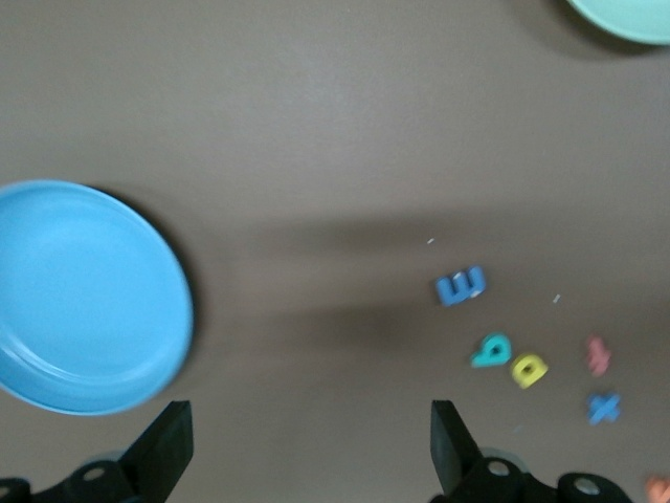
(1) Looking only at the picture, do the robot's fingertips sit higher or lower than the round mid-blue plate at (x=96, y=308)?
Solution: lower
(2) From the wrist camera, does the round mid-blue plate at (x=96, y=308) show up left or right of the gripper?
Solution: left
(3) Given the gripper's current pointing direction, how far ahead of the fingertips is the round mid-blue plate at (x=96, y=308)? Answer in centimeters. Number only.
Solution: 18.0
